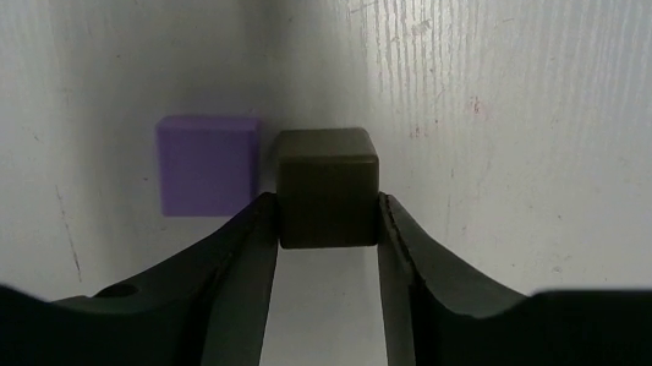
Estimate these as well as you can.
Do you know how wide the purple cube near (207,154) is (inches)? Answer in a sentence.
A grasp on the purple cube near (207,154) requires a jaw opening of about 1.1 inches.
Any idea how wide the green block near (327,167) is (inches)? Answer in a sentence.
The estimated width of the green block near (327,167) is 1.2 inches.
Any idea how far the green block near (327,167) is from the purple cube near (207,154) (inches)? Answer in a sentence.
In the real scene, the green block near (327,167) and the purple cube near (207,154) are separated by 1.5 inches, point to point.
